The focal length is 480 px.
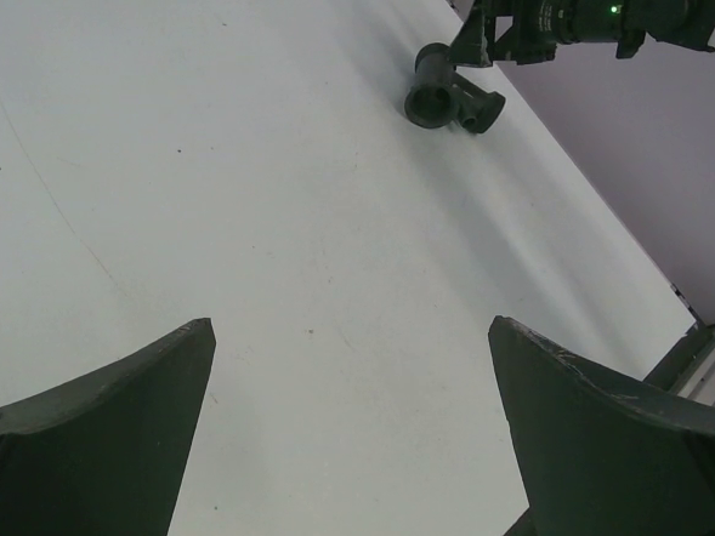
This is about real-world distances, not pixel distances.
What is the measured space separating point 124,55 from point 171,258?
9.67 inches

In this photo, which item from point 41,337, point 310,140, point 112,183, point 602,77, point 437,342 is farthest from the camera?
point 602,77

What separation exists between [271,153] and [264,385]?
0.820 ft

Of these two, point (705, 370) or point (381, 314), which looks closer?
point (381, 314)

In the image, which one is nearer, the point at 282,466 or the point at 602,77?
the point at 282,466

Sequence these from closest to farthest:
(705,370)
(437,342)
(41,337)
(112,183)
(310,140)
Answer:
(41,337) → (112,183) → (437,342) → (310,140) → (705,370)

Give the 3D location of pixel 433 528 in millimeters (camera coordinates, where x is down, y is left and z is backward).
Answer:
(223, -66, -407)

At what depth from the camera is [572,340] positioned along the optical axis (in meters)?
0.562

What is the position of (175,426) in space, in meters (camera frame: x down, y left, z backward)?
(0.039, 0.045, -0.118)

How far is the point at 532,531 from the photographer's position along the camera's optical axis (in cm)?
44.0

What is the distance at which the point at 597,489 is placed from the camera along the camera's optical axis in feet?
0.275

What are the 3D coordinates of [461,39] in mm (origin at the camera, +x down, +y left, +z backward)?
(-265, -121, -544)

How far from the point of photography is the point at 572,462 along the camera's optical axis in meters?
0.093

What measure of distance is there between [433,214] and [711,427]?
0.512m

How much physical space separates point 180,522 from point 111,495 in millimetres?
301

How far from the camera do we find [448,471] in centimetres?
43.4

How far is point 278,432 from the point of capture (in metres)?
0.393

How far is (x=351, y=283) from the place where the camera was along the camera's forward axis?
0.482m

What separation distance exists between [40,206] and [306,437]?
299mm

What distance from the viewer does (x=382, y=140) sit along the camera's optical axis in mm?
588

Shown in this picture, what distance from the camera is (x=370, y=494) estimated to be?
0.399m

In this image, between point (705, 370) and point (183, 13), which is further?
point (705, 370)

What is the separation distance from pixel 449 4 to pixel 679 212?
0.521m
